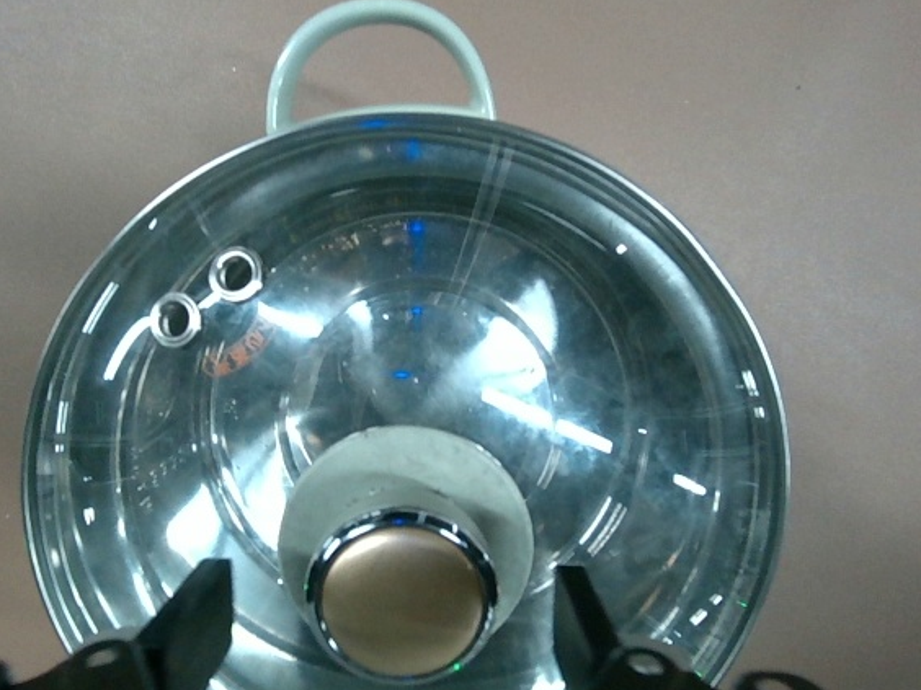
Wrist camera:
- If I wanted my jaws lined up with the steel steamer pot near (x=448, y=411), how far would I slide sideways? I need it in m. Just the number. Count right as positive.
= 0.015
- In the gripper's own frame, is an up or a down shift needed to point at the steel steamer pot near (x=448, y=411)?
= up
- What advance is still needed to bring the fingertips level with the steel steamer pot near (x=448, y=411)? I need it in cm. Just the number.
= 5.9
